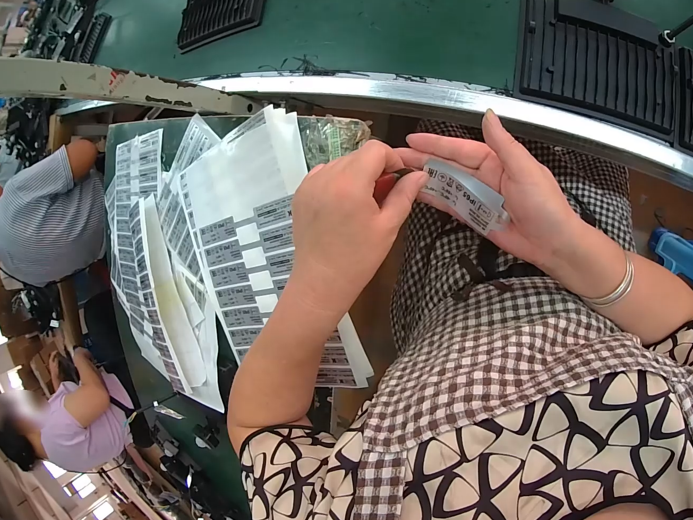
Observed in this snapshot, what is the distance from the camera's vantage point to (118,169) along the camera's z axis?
50.5 cm

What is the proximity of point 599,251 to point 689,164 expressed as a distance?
0.585ft

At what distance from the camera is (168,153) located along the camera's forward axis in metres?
0.419

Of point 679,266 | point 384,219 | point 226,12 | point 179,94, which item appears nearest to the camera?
point 384,219

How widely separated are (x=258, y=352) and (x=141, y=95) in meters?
0.286

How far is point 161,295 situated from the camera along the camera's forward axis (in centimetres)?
46.4

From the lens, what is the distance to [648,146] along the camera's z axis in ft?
0.652

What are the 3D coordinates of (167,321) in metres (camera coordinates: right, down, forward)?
(-0.294, 0.102, 0.465)

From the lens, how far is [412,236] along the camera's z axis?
0.485 meters

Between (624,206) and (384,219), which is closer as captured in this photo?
(384,219)

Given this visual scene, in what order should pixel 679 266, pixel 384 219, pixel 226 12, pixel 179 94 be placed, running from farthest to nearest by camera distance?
pixel 679 266 → pixel 226 12 → pixel 179 94 → pixel 384 219

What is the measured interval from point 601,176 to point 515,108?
320 mm

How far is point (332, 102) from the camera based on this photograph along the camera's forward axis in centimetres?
44.3

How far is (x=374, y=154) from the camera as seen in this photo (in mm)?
211

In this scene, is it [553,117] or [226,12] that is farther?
[226,12]

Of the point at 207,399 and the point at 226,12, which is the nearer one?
the point at 226,12

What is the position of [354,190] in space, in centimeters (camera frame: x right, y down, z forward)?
(0.5, -4.4, 20.5)

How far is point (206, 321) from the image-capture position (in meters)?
0.448

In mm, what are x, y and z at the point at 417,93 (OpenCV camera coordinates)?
(67, -166, 289)

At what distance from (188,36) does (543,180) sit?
54.0cm

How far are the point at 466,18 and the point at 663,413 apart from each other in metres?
0.377

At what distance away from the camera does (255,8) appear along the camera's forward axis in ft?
1.116

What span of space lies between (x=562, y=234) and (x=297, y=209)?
0.192 m
